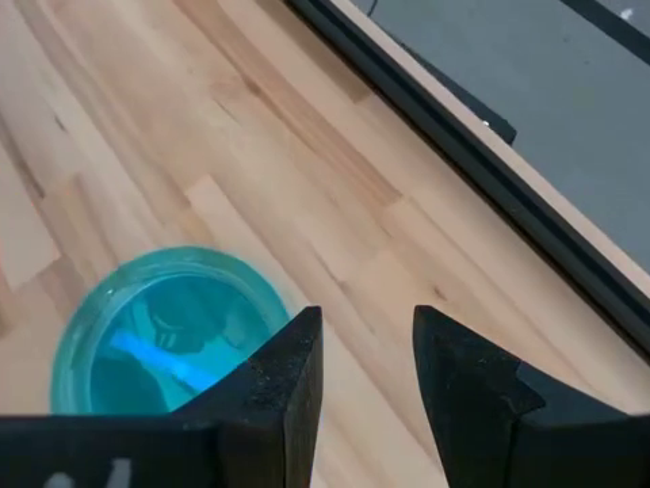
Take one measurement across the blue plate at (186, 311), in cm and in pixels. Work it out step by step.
Physical size ≈ 15.2 cm
Opposite edges: (52, 404), (250, 268)
Size in the image = √((250 - 52)² + (404 - 268)²) = 240 px
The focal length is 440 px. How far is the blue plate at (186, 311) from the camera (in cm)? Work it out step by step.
Depth = focal length · physical size / size in the image = 440 · 15.2 / 240 = 27.9 cm
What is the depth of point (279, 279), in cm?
29.0
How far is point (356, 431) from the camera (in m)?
0.257
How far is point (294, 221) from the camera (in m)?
0.301
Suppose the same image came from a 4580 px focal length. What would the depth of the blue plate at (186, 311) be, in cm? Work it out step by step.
Depth = focal length · physical size / size in the image = 4580 · 15.2 / 240 = 290.1 cm
